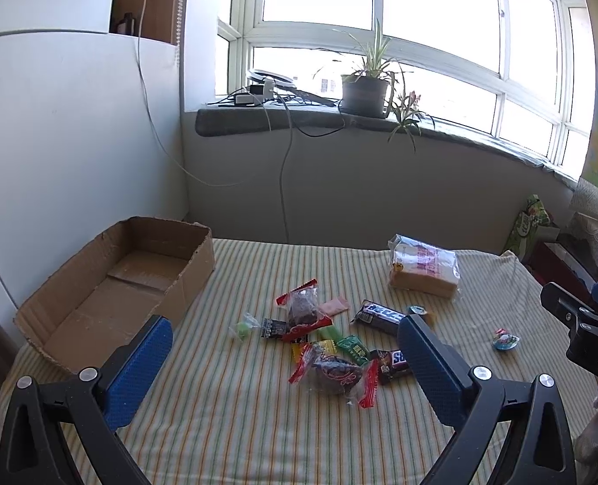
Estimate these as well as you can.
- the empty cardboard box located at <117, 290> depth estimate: 0.31m.
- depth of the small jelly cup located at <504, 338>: 0.26m.
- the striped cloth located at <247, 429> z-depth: 0.19m.
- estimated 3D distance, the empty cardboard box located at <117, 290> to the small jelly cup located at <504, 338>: 0.53m.
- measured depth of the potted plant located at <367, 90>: 0.63m.
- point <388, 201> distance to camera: 0.75m.
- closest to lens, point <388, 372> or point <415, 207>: Point <388, 372>.
